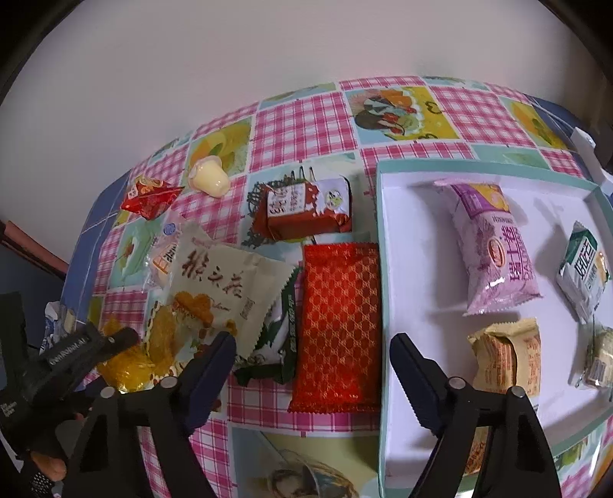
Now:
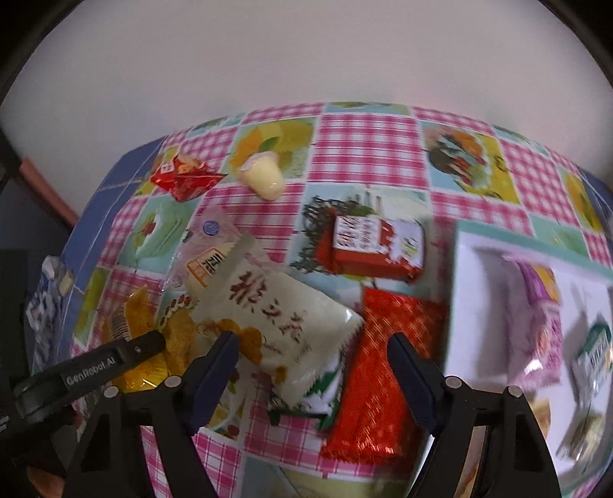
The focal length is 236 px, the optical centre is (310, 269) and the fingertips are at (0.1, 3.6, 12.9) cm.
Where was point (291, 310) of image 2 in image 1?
[231, 272]
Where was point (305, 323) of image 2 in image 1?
[243, 280]
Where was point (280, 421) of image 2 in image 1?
[250, 383]
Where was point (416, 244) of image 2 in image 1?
[339, 195]
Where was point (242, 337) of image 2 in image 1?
[195, 303]
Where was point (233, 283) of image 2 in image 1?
[184, 263]
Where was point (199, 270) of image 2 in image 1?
[162, 262]
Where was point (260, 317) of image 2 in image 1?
[207, 284]
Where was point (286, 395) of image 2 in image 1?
[241, 350]
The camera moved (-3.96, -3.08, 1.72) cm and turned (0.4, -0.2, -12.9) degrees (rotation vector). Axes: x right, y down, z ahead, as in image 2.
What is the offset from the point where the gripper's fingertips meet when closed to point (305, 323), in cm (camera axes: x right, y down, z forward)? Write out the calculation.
In image 1: (243, 280)
Lens distortion: small
Without the rotation = (243, 280) rotated by (-0.4, 0.2, 12.9) degrees = (243, 266)
Shift in x = 243 - 305 = -62 px
Pixels from centre = 243 - 310 = -67 px
Depth = (focal length * move right - pixels from centre * move ahead) / shift = (236 * (-3.96) - (-67) * 1.72) / (-62) = (-934.56 - (-115.24)) / (-62) = -819.32 / (-62) = 13.2 cm
Right of the camera = (x - centre x) * depth / focal length = (305 - 310) * 13.2 / 236 = -0.3 cm
Down from the camera = (y - centre y) * depth / focal length = (323 - 269) * 13.2 / 236 = 3.0 cm
From the fingertips = (right, down, depth) - fingertips = (-0.3, 3.0, 13.2) - (0.1, 3.6, 12.9) = (-0.4, -0.6, 0.3) cm
Would closing now pinch that exact spot? yes
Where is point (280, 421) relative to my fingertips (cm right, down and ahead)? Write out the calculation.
In image 1: (250, 383)
Lens distortion: too large to triangulate
Depth ≈ 13.8 cm
Right of the camera ≈ -2.1 cm
Down from the camera ≈ 10.5 cm
From the fingertips = (right, down, depth) - fingertips = (-2.1, 10.5, 13.8) - (0.1, 3.6, 12.9) = (-2.2, 6.9, 0.9) cm
Would closing now pinch that exact spot? no
